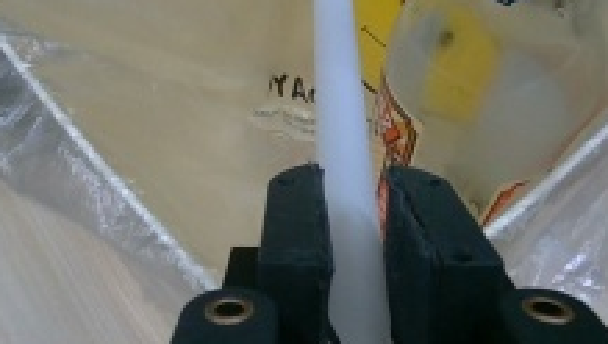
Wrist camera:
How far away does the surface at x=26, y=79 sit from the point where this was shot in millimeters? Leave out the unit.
137
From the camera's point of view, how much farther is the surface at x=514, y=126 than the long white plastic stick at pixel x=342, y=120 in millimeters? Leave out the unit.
29
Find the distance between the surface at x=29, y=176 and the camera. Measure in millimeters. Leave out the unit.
127
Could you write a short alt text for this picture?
A black gripper with a white rod between its jaws, above clear plastic packaging on a pale wood-look surface.
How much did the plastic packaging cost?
The photo can't tell me that.
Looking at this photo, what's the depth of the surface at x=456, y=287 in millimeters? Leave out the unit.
76
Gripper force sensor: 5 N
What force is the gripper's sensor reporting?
5 N
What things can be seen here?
Black gripper jaws, a white rod, printed clear plastic packaging, a pale wood-look surface.
